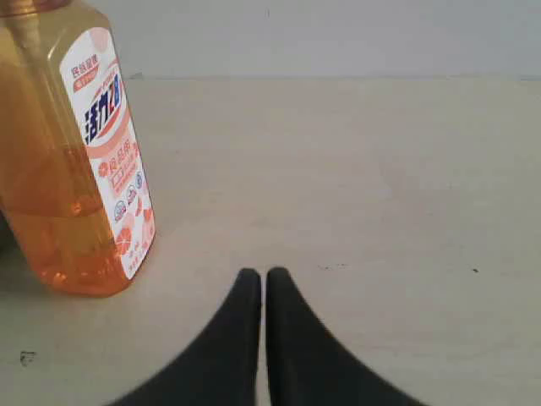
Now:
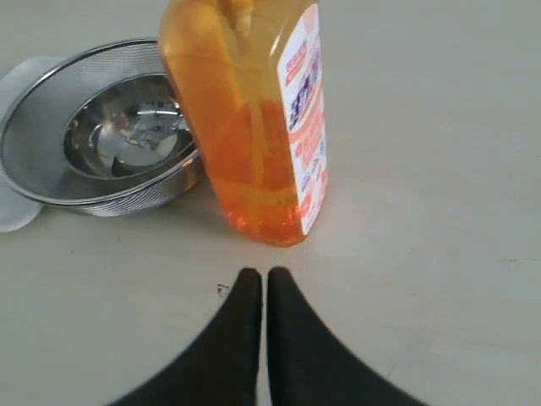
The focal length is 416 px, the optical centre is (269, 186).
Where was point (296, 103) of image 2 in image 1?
[91, 115]
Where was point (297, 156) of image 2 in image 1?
[101, 175]
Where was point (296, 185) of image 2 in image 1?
[105, 211]
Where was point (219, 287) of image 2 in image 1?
[22, 354]
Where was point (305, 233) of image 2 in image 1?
[129, 276]
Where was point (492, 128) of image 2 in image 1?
[302, 169]
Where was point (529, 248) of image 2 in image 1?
[341, 255]
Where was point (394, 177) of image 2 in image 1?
[222, 215]
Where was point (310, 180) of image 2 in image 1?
[127, 212]
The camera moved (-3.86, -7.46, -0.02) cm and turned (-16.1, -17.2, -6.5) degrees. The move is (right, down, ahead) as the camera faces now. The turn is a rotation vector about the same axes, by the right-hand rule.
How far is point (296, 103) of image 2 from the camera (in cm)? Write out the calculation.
Match in image 1: (91, 115)
Lens distortion: small
With the camera's turn undone = (91, 115) rotated by (16.1, 17.2, 6.5) degrees = (232, -18)
Shift in y = -18 − 103 = -121 px
Pixels from centre = -18 − 186 = -204 px
Depth = (focal length × move down − pixels from centre × move ahead) / shift = (416 × (-7.46) − (-204) × (-0.02)) / (-121) = (-3103.36 − 4.08) / (-121) = -3107.44 / (-121) = 25.7 cm
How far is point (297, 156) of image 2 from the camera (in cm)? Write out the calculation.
Match in image 1: (101, 175)
Lens distortion: small
With the camera's turn undone = (101, 175) rotated by (16.1, 17.2, 6.5) degrees = (239, 46)
Shift in y = 46 − 156 = -110 px
Pixels from centre = 46 − 186 = -140 px
Depth = (focal length × move down − pixels from centre × move ahead) / shift = (416 × (-7.46) − (-140) × (-0.02)) / (-110) = (-3103.36 − 2.8) / (-110) = -3106.16 / (-110) = 28.2 cm
